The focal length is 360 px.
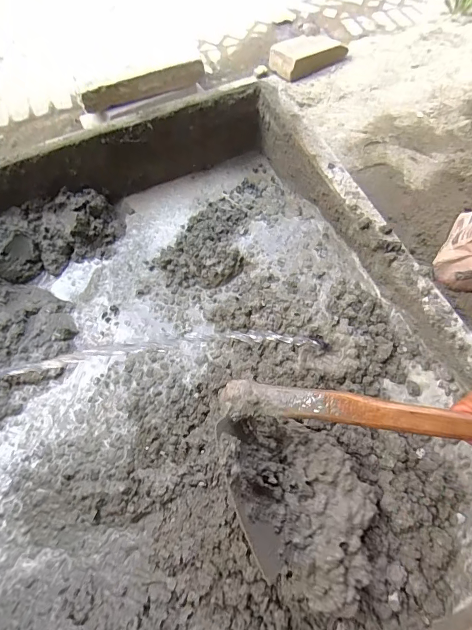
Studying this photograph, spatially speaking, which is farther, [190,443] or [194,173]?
[194,173]

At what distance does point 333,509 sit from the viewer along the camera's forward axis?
0.57m

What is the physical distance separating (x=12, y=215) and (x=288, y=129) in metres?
0.83

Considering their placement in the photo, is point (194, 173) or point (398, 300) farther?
point (194, 173)

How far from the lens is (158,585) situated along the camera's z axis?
700 mm

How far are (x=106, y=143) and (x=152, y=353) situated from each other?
2.037 ft

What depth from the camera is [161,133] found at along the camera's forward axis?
108.4 cm

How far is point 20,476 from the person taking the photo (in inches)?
32.75

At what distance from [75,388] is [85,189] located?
60.3 centimetres

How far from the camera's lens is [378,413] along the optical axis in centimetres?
50.2

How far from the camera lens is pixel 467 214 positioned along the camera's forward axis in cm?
121.2

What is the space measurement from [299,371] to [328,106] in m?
1.50

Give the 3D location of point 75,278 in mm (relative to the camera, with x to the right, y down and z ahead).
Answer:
(-470, -105, 1068)

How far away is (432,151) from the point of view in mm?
1414

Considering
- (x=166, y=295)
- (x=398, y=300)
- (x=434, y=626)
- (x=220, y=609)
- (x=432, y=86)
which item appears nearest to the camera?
(x=434, y=626)

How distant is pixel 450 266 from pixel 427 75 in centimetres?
126.7

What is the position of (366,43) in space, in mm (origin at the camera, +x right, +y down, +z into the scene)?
(721, -1499, 2014)

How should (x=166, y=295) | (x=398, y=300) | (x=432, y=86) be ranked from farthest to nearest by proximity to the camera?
1. (x=432, y=86)
2. (x=166, y=295)
3. (x=398, y=300)

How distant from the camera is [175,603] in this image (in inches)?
26.57

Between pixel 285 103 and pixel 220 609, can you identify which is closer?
pixel 220 609

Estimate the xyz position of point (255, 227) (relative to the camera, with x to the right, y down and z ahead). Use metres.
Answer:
(0.052, -0.236, 0.980)

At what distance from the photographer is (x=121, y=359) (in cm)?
92.9

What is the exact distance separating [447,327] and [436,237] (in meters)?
0.66
